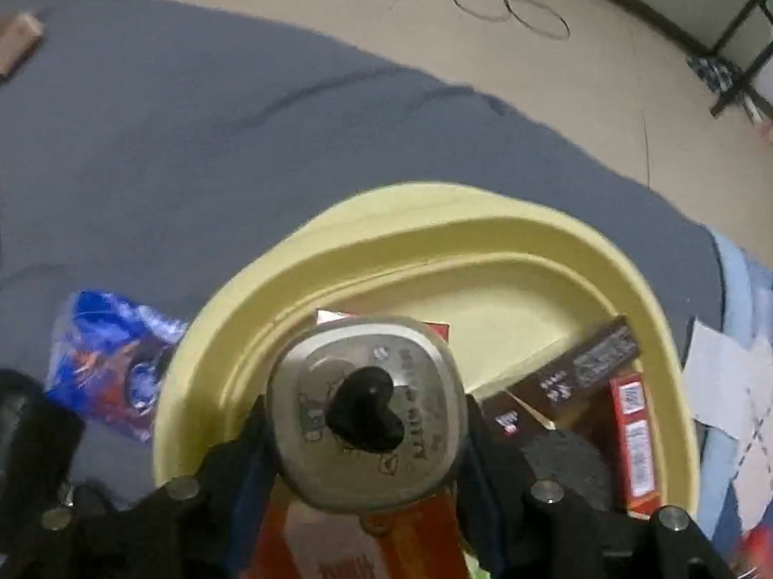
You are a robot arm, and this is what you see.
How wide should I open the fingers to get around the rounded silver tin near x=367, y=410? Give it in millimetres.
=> 43
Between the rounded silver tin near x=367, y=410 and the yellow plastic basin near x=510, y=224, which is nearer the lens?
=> rounded silver tin
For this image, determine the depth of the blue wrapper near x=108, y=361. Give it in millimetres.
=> 173
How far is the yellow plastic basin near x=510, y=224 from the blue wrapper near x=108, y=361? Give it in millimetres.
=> 196
